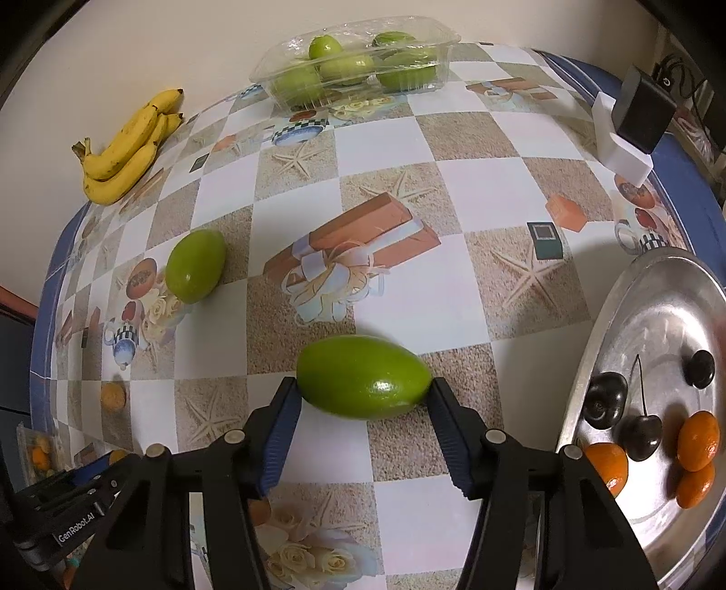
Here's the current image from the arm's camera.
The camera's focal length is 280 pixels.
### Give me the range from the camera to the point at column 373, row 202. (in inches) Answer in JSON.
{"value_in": 6.4}

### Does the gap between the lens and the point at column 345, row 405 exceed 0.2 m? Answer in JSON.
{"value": false}

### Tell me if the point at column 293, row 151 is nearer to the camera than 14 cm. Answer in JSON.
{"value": false}

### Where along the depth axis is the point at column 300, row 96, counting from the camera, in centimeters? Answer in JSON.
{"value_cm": 19.8}

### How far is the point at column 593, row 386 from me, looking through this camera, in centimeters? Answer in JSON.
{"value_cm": 9.3}

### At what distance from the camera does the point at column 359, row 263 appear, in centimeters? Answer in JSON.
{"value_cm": 15.3}

